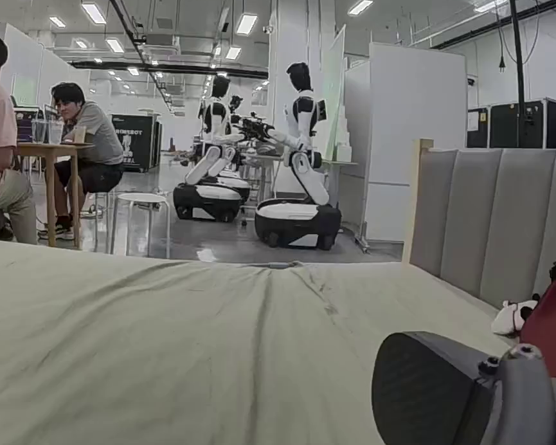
How far is the surface at (243,273) from me, looking through this camera?
a: 806 centimetres
b: 391 centimetres
c: 189 centimetres
d: 92 centimetres
d
Estimate how far from the lens the surface at (78,152) is.
a: 361 centimetres
b: 134 centimetres
c: 220 centimetres
c
Taking depth into account, what's the distance between the surface at (243,273) and the surface at (427,325)?
a: 22 centimetres
b: 45 centimetres
b
Which is closest to the camera between the surface at (427,325) and the surface at (60,13)?
a: the surface at (60,13)
b: the surface at (427,325)
b
Find the depth of the surface at (465,298).
a: 84 centimetres
b: 27 centimetres
c: 48 centimetres
a
which is deeper the surface at (462,263) or the surface at (140,90)
a: the surface at (462,263)
b: the surface at (140,90)
b
If you measured straight from the surface at (78,152) to the surface at (140,90) with a ruler, what would you get?
a: 1245 centimetres
b: 588 centimetres
b
